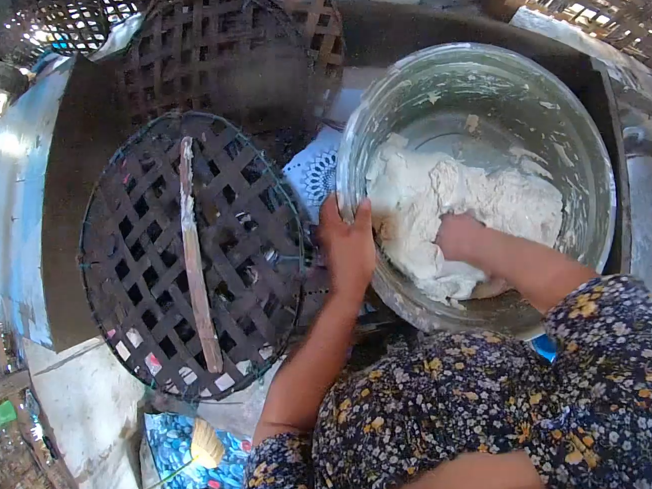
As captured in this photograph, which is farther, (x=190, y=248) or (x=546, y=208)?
(x=546, y=208)

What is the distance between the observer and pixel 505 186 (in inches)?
16.80

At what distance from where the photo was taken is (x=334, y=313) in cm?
32.5

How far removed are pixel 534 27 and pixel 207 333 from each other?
0.74 m

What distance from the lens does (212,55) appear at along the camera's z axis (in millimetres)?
383

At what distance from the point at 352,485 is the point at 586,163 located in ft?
1.73

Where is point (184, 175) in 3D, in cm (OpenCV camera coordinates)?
(-17.0, -8.0, 33.1)

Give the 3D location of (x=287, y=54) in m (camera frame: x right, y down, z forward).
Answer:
(-0.070, -0.278, 0.392)

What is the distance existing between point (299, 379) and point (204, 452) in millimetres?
1468

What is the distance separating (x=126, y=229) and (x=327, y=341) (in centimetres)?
29.8

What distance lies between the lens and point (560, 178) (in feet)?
1.35

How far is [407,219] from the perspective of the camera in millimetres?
429

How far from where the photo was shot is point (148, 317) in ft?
1.14

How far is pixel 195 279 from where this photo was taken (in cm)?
32.8

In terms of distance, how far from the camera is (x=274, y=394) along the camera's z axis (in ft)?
1.04

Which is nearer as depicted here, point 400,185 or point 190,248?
point 190,248

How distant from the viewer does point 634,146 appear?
381 millimetres

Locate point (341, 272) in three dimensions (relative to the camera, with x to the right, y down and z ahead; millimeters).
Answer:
(17, 29, 327)

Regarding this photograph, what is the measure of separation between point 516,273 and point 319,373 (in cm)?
25.9

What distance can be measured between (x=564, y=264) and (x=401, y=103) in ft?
1.07
